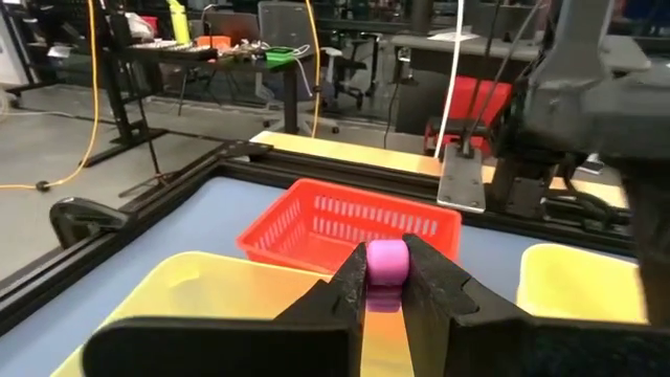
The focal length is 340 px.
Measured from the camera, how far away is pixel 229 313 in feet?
0.758

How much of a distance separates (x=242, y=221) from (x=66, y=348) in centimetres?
17.2

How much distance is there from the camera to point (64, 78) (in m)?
3.619

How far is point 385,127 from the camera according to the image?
324.0cm

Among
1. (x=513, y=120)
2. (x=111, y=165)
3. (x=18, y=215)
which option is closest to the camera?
(x=513, y=120)

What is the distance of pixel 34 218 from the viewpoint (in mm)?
1703

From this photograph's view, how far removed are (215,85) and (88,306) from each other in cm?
363.9

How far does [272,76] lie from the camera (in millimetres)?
2542

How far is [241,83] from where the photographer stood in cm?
341.4

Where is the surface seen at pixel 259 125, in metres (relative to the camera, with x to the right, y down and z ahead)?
(-0.694, -0.589, 2.986)

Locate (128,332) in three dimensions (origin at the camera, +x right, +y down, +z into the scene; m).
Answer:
(-0.022, 0.014, 0.035)

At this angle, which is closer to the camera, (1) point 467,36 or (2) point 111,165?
(1) point 467,36

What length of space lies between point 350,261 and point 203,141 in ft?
9.168

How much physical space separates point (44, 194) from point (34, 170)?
39.3 cm

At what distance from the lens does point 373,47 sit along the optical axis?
10.931 ft

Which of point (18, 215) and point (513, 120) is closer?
point (513, 120)

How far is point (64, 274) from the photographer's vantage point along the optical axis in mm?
268

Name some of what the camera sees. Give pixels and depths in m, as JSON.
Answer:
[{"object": "pale yellow tray", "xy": [188, 288], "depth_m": 0.221}, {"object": "red basket", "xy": [351, 222], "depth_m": 0.325}]
